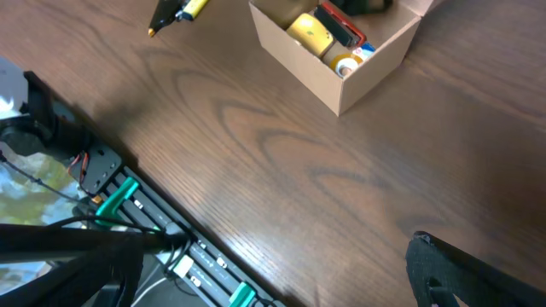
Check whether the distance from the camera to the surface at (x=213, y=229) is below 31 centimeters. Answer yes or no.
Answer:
No
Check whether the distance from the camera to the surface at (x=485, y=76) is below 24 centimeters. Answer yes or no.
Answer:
No
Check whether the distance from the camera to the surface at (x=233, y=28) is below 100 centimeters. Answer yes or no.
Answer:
Yes
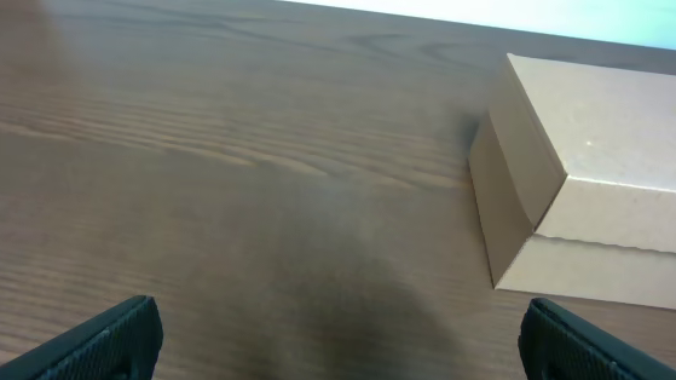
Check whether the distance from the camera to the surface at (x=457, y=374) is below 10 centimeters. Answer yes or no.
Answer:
No
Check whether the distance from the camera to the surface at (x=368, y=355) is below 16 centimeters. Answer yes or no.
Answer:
No
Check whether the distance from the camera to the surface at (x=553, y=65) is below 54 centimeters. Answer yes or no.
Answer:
Yes
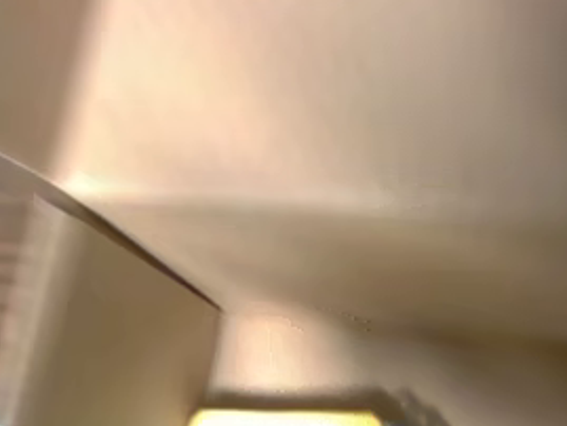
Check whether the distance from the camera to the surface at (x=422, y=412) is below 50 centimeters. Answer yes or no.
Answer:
Yes
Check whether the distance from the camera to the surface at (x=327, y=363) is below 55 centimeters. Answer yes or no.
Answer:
Yes
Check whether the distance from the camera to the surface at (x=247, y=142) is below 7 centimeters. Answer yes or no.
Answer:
No
